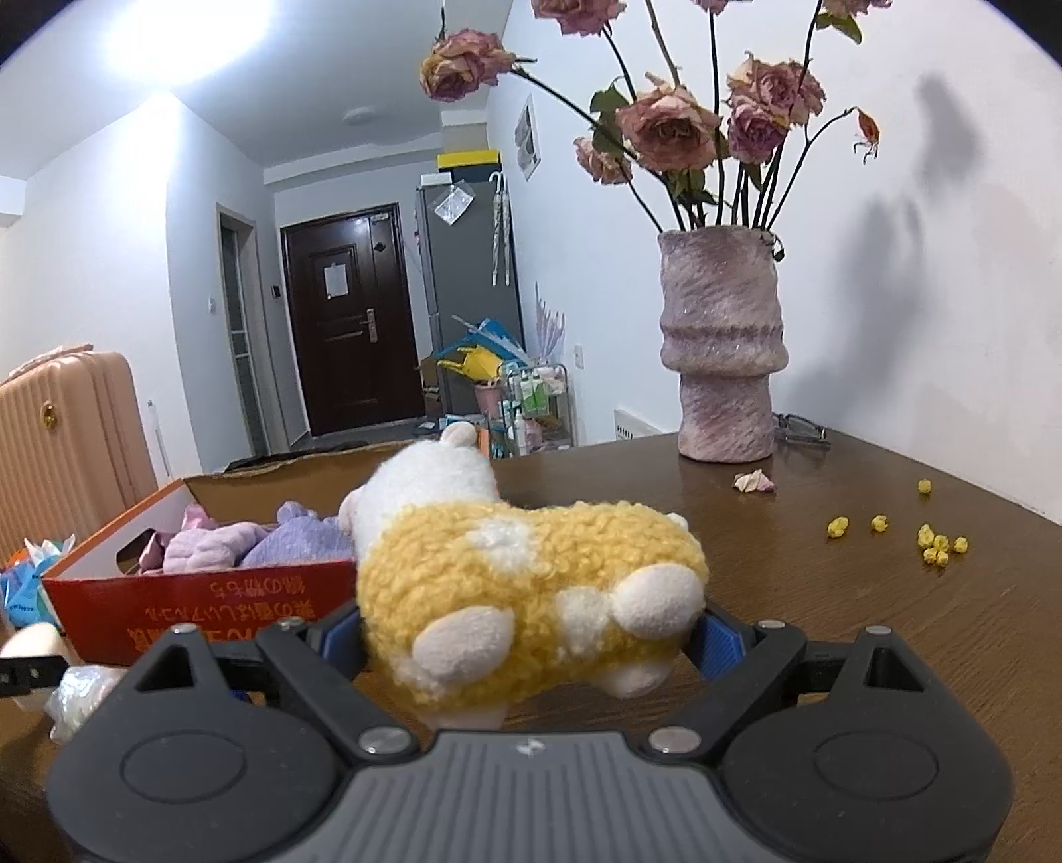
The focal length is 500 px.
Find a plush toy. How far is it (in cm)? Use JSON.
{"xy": [488, 603], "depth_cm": 10.3}
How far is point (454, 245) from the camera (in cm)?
270.0
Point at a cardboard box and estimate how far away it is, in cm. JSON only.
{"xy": [131, 615], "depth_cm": 22.0}
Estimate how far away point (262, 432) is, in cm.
350.0
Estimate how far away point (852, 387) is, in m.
0.524
